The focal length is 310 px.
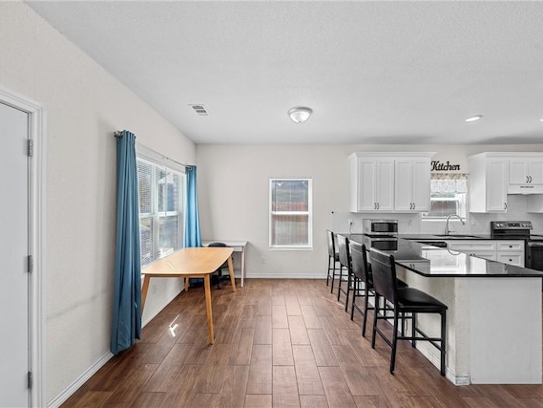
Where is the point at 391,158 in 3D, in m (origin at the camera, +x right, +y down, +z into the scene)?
(2.08, -0.79, 5.44)

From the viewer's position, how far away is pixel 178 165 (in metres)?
4.84

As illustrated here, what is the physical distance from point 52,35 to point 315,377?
309 centimetres

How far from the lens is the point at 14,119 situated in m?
1.80

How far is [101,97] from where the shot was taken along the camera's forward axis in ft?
8.75

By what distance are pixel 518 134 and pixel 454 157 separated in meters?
1.00

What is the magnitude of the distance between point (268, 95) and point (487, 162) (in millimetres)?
4323

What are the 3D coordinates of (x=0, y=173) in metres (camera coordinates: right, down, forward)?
(-1.48, -0.17, 1.70)

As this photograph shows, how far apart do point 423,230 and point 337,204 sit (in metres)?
1.63

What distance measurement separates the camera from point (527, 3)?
5.89 ft

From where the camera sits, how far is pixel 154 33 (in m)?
2.11

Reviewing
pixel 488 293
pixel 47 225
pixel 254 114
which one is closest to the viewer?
pixel 47 225

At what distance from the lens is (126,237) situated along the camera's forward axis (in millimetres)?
2822

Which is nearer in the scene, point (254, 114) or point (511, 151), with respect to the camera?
point (254, 114)

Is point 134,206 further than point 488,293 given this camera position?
Yes

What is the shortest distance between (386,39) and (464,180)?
4.58 m

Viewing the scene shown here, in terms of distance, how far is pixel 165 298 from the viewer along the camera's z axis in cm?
427

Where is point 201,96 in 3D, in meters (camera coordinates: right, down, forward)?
(-0.74, -1.14, 3.31)

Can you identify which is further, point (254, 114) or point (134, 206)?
point (254, 114)

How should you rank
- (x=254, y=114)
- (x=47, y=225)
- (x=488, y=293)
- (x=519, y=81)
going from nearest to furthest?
(x=47, y=225), (x=488, y=293), (x=519, y=81), (x=254, y=114)

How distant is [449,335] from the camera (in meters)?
2.48

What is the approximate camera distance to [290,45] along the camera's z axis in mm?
2249

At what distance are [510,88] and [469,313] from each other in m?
2.25
